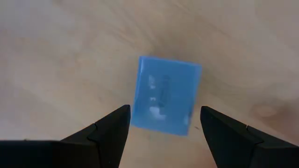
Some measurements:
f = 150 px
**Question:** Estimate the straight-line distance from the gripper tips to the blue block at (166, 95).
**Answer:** 0.5 inches

